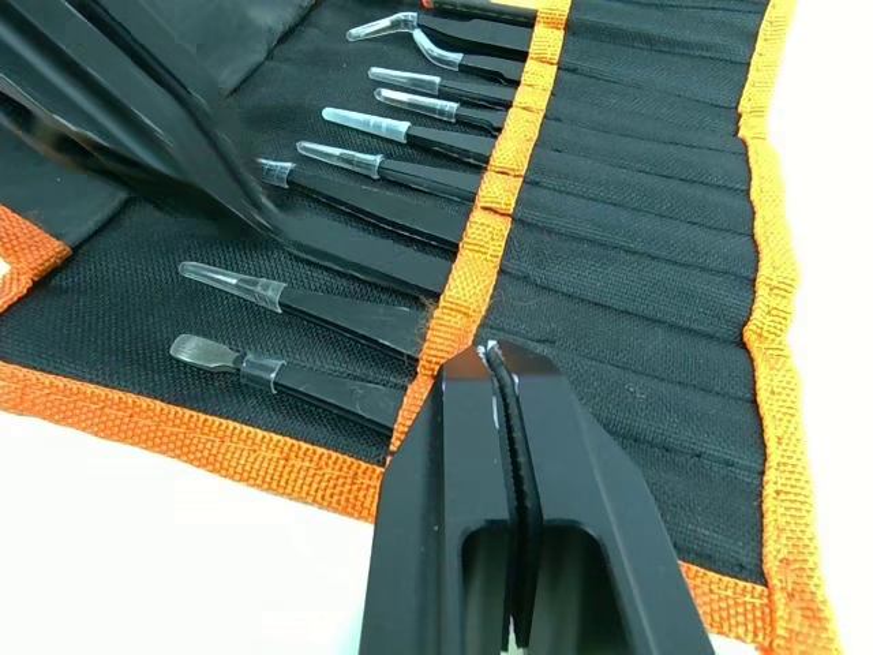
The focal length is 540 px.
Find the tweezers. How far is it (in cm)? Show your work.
Pixel: (471, 34)
Opposite edges: (367, 23), (530, 43)
Size in the image = sqrt((530 - 367)^2 + (43 - 23)^2) = 164 px
Actual size ≈ 5.5 cm
Distance = focal length * actual size / size in the image = 540 * 5.5 / 164 = 18.1 cm
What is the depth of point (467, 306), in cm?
11.7
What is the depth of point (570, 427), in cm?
6.8
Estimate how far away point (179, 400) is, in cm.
10.5
